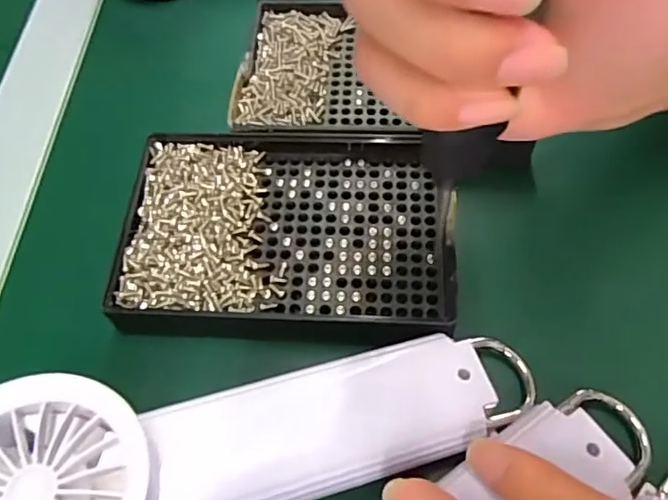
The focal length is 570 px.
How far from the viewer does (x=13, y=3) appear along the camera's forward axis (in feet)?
4.655

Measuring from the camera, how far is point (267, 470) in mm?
176

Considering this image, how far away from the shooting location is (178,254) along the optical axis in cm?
23.2

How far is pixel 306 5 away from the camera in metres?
0.300

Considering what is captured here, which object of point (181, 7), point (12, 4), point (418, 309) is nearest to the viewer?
point (418, 309)

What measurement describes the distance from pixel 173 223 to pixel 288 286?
56 millimetres

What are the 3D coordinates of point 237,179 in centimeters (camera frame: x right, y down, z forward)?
(-4.3, -3.2, 25.2)

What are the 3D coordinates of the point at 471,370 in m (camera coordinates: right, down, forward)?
(0.048, 0.042, 0.197)

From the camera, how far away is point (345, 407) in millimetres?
188

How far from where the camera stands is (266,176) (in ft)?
0.844

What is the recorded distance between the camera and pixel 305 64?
28.5 centimetres

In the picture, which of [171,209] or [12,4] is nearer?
[171,209]

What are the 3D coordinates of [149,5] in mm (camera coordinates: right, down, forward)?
(-110, -146, 338)

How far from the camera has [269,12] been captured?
30.0 centimetres

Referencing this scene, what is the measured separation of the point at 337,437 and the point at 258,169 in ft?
0.420

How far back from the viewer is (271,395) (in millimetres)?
190

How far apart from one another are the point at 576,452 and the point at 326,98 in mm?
187

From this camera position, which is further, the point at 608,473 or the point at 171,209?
the point at 171,209

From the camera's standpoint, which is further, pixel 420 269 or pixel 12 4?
pixel 12 4

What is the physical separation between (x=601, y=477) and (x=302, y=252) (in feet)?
0.440

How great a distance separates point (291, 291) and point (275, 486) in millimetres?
78

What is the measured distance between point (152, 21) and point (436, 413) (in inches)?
11.17

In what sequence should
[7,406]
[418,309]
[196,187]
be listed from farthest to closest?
[196,187], [418,309], [7,406]
